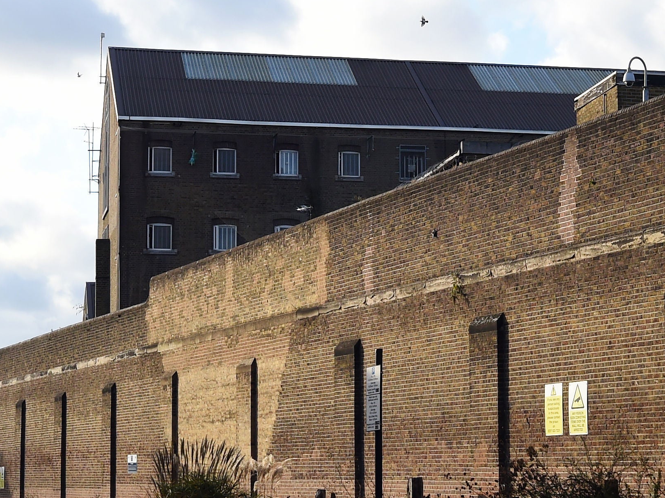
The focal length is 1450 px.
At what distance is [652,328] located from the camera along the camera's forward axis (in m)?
19.2

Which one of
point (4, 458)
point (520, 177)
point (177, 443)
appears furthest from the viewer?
point (4, 458)

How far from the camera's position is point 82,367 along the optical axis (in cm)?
4793

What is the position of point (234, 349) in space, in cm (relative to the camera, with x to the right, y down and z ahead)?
(-235, 240, 3508)

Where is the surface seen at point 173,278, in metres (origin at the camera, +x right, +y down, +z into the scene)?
(-4.35, 0.81, 40.25)

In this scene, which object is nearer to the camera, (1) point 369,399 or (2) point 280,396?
(1) point 369,399

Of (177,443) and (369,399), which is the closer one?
(369,399)

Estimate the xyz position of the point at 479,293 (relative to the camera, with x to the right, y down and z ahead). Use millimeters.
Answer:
(2412, 735, 23786)

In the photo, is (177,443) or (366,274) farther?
(177,443)

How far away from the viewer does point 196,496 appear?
1147 inches

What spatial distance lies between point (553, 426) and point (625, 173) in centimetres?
402

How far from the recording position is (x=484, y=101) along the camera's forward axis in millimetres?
66398

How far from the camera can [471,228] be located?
954 inches

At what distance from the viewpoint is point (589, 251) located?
2069 cm

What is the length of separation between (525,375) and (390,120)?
4239cm

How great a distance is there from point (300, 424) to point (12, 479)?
1105 inches

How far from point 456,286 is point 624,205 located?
5111 millimetres

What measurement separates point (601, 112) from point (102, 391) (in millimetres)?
20337

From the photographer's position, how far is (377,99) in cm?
6551

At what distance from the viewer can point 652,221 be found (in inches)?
757

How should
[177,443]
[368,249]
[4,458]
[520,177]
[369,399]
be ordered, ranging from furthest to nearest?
1. [4,458]
2. [177,443]
3. [368,249]
4. [520,177]
5. [369,399]

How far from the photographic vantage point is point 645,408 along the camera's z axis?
19197mm

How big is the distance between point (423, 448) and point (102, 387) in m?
22.1
